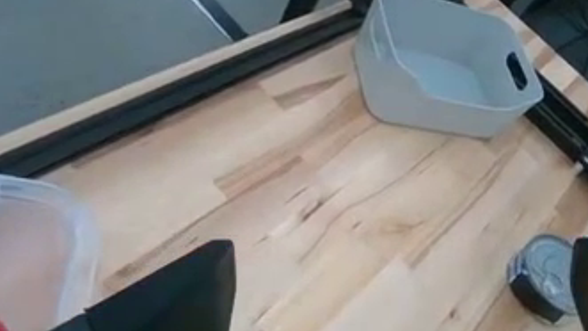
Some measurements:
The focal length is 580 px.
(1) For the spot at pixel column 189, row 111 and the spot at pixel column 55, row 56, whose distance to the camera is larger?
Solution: the spot at pixel column 55, row 56
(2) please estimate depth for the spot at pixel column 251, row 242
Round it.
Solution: around 49 centimetres
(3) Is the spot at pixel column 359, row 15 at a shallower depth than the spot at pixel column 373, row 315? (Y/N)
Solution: N
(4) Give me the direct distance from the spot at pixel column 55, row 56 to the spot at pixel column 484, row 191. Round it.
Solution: around 136 centimetres
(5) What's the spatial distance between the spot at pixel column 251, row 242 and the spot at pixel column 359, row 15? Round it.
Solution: around 34 centimetres
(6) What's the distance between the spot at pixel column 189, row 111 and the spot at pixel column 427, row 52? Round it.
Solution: around 32 centimetres
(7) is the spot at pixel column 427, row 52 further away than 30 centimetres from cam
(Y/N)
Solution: Y
